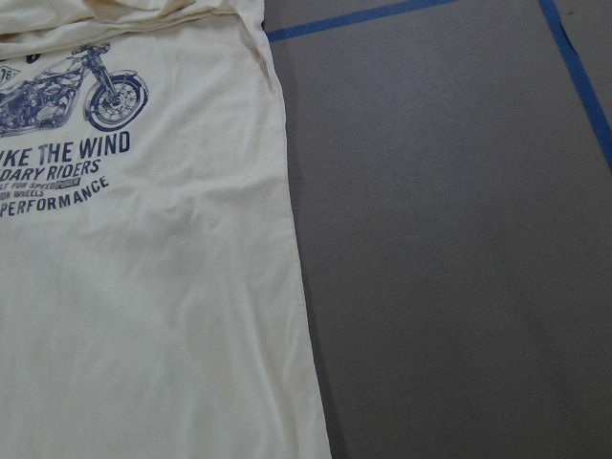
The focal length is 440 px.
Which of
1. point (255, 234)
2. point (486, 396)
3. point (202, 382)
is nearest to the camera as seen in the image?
point (486, 396)

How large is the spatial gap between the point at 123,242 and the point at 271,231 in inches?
3.78

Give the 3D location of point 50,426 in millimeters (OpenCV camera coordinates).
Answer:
(-150, 115, 256)

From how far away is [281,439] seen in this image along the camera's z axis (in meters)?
0.235

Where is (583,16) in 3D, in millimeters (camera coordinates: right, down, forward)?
(188, -144, 299)

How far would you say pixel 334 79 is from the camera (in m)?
0.314

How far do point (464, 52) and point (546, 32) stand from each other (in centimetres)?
5.6

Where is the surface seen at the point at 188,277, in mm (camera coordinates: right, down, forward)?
(-73, 31, 274)

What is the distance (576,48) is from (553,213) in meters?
0.122

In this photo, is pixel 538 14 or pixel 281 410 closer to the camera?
pixel 281 410

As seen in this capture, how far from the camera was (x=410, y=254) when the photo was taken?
10.29 inches

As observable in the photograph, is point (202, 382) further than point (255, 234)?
No

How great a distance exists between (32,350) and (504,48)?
365 mm

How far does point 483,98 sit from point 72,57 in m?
0.320

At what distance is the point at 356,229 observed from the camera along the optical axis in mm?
272

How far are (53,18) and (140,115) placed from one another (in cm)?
13.3

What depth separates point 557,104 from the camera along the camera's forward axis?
28.0 centimetres

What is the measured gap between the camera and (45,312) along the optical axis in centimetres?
27.8

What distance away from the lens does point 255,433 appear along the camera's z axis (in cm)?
23.8

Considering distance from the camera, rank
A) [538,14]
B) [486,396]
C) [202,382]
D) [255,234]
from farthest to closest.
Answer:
[538,14], [255,234], [202,382], [486,396]

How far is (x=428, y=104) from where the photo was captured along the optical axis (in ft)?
0.967

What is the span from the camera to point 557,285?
242 mm

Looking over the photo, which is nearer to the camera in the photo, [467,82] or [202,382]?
[202,382]
